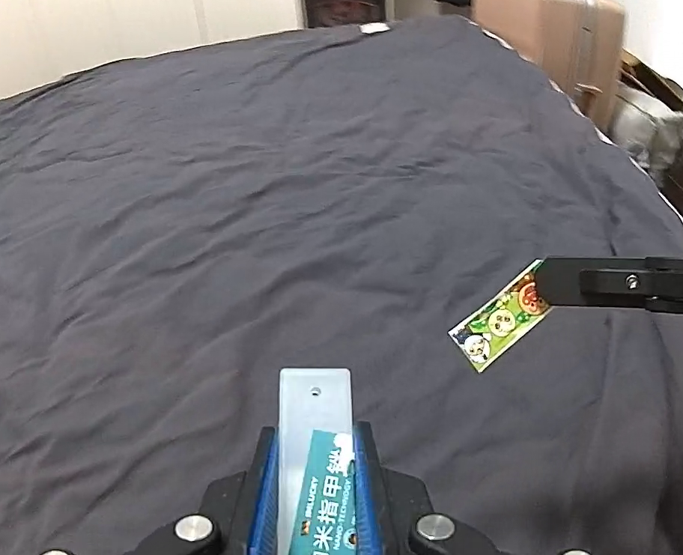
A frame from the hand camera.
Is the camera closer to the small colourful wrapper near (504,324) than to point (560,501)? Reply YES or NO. YES
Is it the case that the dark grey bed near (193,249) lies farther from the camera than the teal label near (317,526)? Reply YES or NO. YES
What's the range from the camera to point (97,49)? 65.5 in
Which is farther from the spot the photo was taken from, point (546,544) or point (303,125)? point (303,125)
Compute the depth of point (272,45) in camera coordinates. 42.4 in
